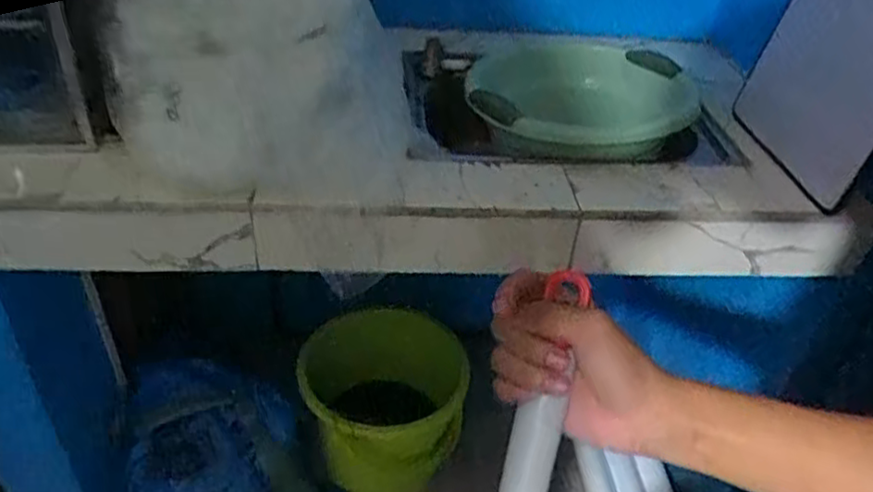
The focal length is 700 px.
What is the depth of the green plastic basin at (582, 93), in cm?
111.8
